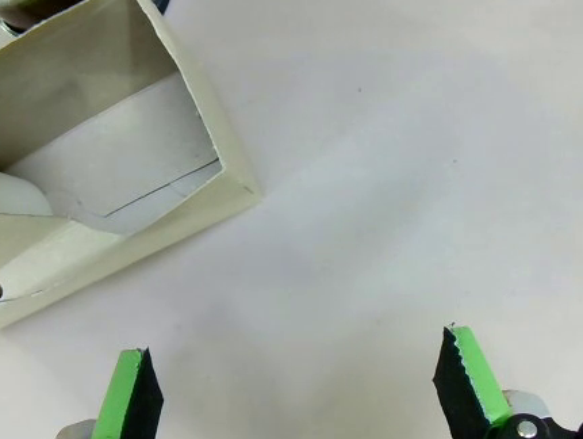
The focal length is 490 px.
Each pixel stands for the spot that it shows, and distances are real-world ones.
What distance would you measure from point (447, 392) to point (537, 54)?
0.195 m

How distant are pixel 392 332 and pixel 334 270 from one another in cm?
4.1

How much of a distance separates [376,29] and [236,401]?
7.94 inches

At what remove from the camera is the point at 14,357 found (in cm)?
24.2

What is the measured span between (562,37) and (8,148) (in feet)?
1.010

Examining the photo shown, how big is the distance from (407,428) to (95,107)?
9.04 inches

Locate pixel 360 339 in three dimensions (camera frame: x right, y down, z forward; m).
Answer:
(0.033, 0.057, 0.228)

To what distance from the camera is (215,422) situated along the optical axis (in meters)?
0.230

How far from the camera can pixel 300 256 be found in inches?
9.19

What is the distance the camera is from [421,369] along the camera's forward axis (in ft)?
0.735

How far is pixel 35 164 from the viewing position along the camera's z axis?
0.821 ft

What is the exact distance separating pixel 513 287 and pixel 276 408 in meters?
0.130

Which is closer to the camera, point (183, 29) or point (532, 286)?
point (532, 286)

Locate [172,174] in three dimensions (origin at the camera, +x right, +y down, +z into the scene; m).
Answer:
(-0.060, -0.023, 0.242)

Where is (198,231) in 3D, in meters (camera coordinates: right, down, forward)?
(-0.045, 0.005, 0.232)

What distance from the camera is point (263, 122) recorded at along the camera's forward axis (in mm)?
241

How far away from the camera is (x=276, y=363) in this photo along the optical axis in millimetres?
230

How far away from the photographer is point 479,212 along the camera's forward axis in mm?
228

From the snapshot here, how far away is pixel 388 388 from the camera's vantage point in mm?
224
